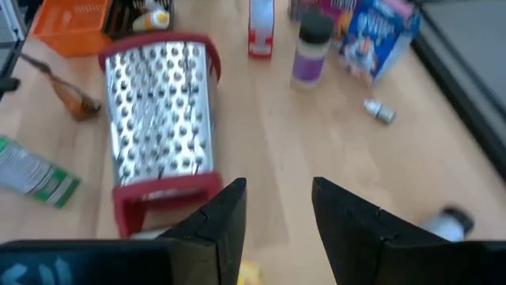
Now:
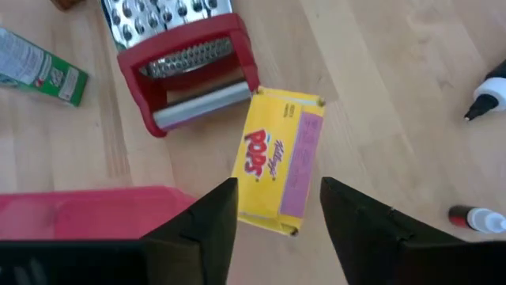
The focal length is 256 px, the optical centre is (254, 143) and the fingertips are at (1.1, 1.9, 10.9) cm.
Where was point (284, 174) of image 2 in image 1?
out of view
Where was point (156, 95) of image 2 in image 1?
[135, 222]
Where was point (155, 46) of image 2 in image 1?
[146, 189]
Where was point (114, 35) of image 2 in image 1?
[115, 170]
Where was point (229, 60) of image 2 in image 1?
[204, 195]
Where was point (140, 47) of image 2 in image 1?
[133, 188]
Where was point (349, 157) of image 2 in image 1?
out of view
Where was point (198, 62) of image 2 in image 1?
[179, 194]
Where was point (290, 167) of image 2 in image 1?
out of view
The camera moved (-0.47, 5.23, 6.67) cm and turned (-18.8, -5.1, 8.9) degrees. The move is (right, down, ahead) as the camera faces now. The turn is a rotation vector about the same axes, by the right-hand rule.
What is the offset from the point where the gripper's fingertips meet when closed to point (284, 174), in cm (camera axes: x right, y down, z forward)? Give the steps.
In image 1: out of view, so can't triangulate
Depth by eye ≈ 13.5 cm
Right of the camera = (x − centre x) × depth ÷ focal length = (284 − 254) × 13.5 ÷ 256 = 1.6 cm
Down from the camera = (y − centre y) × depth ÷ focal length = (174 − 143) × 13.5 ÷ 256 = 1.6 cm
From the fingertips = (right, down, depth) − fingertips = (1.6, 1.6, 13.5) − (1.1, 1.9, 10.9) = (0.5, -0.3, 2.6) cm
Between the fingers? no
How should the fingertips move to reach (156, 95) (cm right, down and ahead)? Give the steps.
In image 1: (135, 222)
Lens distortion: small
Corrected for the turn = (135, 222) rotated by (18.8, 5.1, -8.9) degrees = (173, 149)
Shift in y = 149 − 95 = 54 px
Pixels from centre = 149 − 143 = 6 px
Depth = (focal length × move down − pixels from centre × move ahead) ÷ shift = (256 × 5.23 − 6 × 6.67) ÷ 54 = (1338.88 − 40.02) ÷ 54 = 1298.86 ÷ 54 = 24.1 cm
Right of the camera = (x − centre x) × depth ÷ focal length = (156 − 254) × 24.1 ÷ 256 = -9.2 cm
Down from the camera = (y − centre y) × depth ÷ focal length = (95 − 143) × 24.1 ÷ 256 = -4.5 cm
From the fingertips = (right, down, depth) − fingertips = (-9.2, -4.5, 24.1) − (1.1, 1.9, 10.9) = (-10.3, -6.4, 13.2) cm
Between the fingers? no
